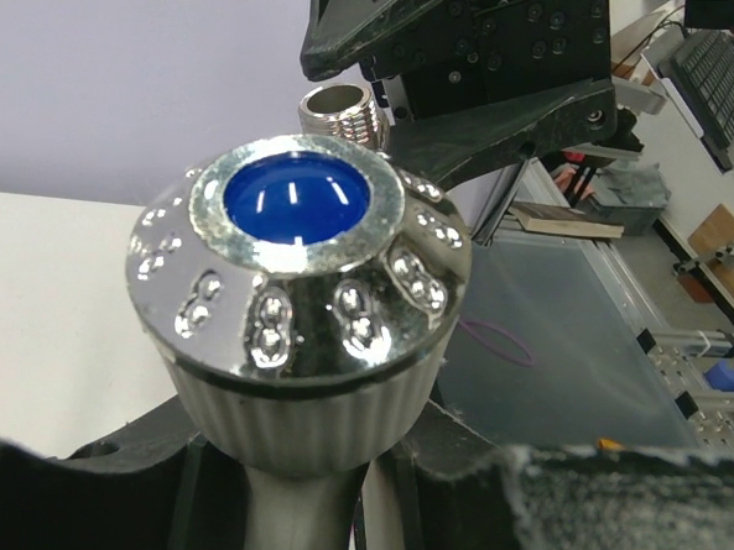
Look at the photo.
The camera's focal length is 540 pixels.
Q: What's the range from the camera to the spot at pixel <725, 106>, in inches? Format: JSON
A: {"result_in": 26.9}
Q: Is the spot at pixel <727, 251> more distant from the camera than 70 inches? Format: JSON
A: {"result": true}
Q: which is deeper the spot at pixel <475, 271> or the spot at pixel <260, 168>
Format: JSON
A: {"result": "spot at pixel <475, 271>"}
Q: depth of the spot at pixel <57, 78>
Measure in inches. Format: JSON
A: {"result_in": 28.4}
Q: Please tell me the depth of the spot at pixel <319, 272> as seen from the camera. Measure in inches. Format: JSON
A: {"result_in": 2.4}
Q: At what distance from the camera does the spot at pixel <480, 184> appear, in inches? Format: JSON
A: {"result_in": 36.8}
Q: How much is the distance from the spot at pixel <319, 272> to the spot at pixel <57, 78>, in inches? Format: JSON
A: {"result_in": 32.8}
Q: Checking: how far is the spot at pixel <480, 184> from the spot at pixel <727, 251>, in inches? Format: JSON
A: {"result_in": 82.4}
